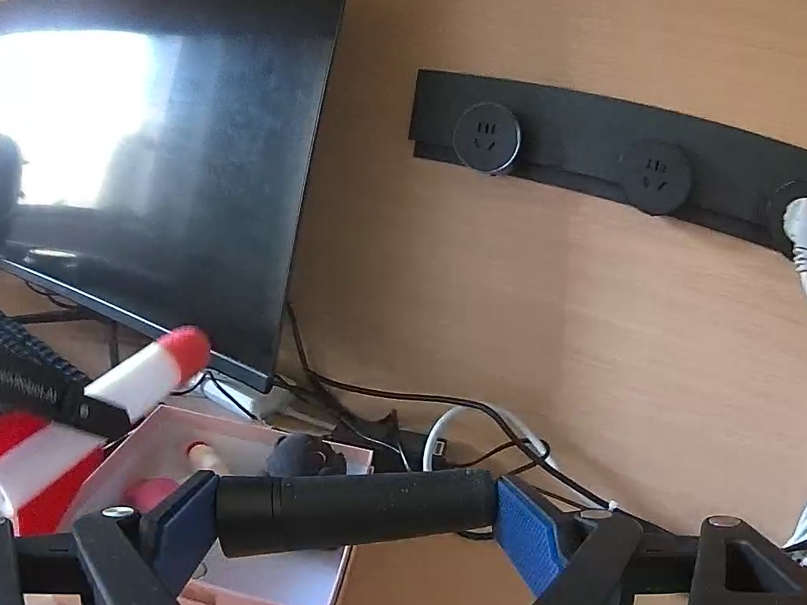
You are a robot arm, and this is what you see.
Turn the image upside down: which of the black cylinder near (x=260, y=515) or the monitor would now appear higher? the black cylinder
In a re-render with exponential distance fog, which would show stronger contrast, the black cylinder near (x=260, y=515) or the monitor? the black cylinder
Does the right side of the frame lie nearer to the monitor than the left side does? no
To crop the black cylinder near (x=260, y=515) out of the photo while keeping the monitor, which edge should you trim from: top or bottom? bottom
